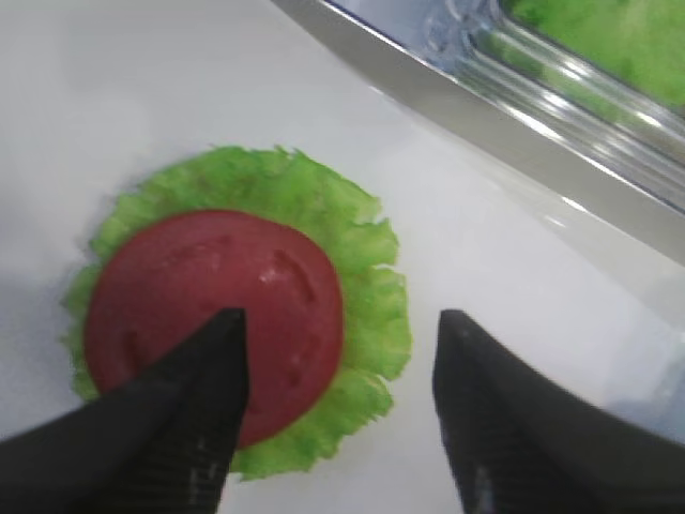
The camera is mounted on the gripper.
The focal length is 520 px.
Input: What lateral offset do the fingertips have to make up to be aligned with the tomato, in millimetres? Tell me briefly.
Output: My estimate is 45 mm left.
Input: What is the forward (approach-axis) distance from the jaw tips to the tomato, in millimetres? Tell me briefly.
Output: Close to 48 mm.
